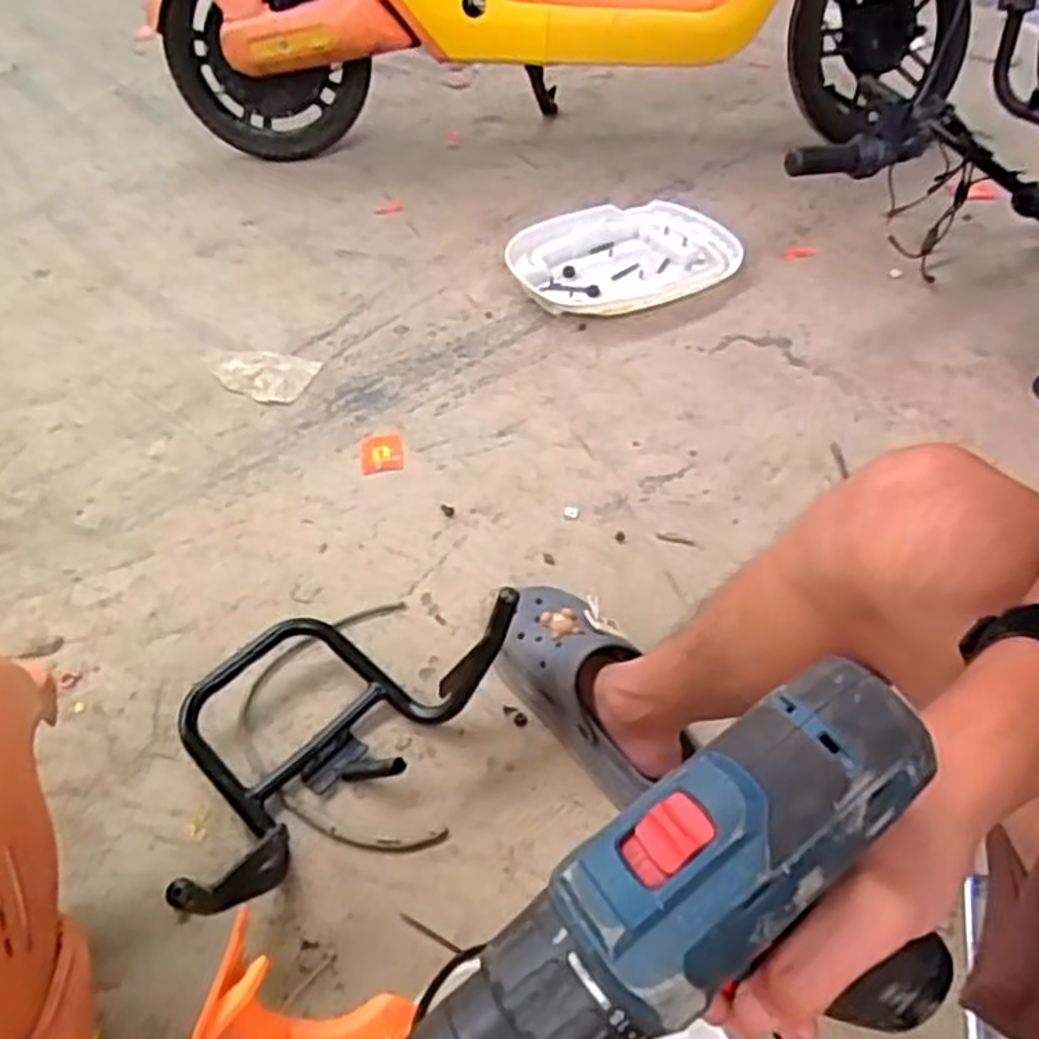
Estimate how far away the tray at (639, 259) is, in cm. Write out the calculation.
Endpoints: (517, 282), (733, 233)
Actual size ≈ 35.3 cm
Size in pixels = √((733 − 517)² + (282 − 233)²) = 221 px
Focal length ≈ 860 px
Depth = focal length × actual size / size in pixels = 860 × 35.3 / 221 = 137.4 cm
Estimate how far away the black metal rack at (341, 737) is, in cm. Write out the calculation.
Endpoints: (166, 903), (510, 587)
Actual size ≈ 40.2 cm
Size in pixels = √((510 − 166)² + (903 − 587)²) = 467 px
Depth = focal length × actual size / size in pixels = 860 × 40.2 / 467 = 74.0 cm
